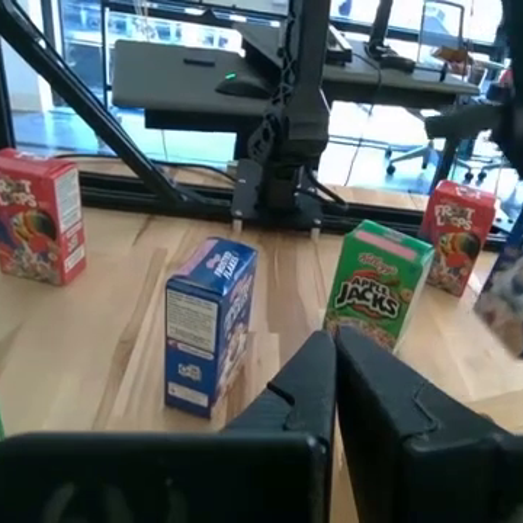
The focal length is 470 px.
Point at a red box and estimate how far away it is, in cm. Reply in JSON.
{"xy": [29, 182], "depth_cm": 42.4}
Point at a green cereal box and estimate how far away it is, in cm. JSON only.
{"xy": [385, 262], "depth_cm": 39.9}
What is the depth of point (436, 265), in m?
0.574
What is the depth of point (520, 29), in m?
0.300
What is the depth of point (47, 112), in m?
3.372
